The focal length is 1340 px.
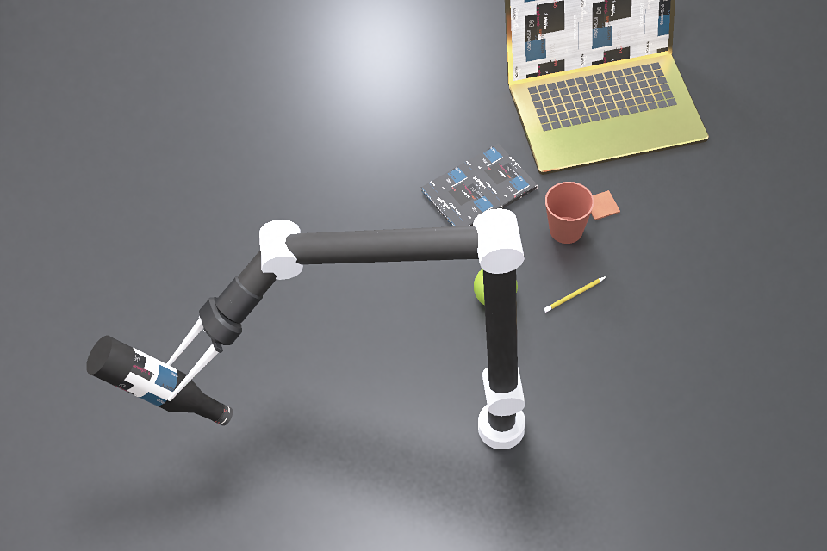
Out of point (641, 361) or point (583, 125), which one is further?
point (583, 125)

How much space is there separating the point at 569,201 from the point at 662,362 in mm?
340

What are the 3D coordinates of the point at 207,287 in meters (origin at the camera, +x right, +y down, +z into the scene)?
(-0.364, 0.022, 2.372)

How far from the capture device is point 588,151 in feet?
8.20

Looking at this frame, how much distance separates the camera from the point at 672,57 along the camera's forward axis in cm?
262.0

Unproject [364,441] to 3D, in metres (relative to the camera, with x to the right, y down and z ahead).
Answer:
(-0.080, 0.271, 2.198)

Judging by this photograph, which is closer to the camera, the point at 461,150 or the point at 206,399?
the point at 206,399

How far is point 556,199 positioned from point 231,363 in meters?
0.64

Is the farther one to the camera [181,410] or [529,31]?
[529,31]

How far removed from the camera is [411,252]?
1.78 m

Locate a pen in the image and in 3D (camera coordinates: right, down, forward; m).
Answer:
(573, 294), at (0.277, 0.034, 2.332)

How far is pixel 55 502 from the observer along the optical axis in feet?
7.07

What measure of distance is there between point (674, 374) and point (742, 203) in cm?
38.5

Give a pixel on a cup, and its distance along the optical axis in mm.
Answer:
(568,211), 2417 mm

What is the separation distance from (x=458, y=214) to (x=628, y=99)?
1.380 feet

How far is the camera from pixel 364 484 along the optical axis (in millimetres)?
2156

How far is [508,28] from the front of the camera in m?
2.51

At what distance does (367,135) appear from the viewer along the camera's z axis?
2.55 m

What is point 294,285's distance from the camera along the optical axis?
2369mm
